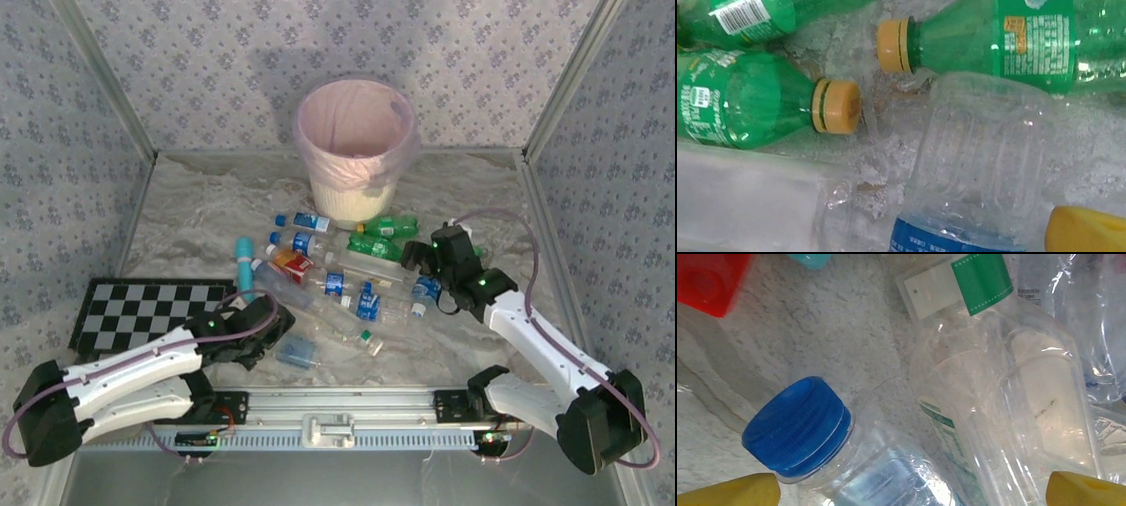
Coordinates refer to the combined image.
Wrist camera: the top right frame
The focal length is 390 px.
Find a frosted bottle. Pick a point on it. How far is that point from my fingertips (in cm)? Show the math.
Where the fingertips would meet: pixel (855, 229), depth ≈ 9.3 cm
Frosted bottle: pixel (701, 210), depth ≈ 20.3 cm
Ahead = object depth - fingertip depth = 20.3 - 9.3 = 11.0 cm
Right of the fingertips ≈ -8.0 cm
Down from the fingertips ≈ 3.2 cm
Distance = √(ahead² + right² + down²) = √(11.0² + (-8.0)² + 3.2²) = 14.0 cm
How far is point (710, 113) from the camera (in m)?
0.212
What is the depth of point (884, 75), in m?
0.251
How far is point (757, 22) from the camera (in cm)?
23.9
